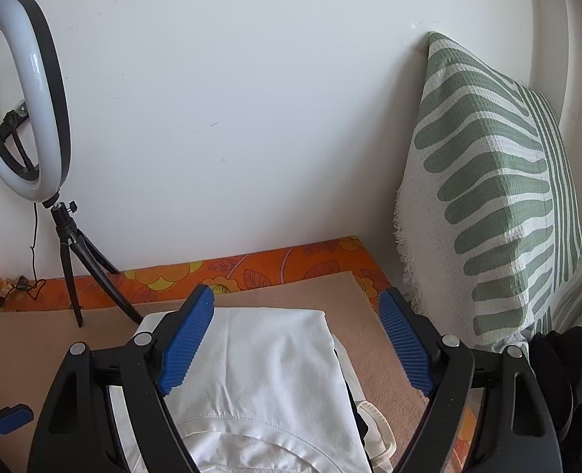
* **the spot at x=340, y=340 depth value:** 13 inches.
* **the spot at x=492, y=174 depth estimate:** 10 inches.
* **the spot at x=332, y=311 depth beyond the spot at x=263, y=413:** 8 inches.
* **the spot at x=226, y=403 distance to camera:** 7 inches.
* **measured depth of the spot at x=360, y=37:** 10 inches.
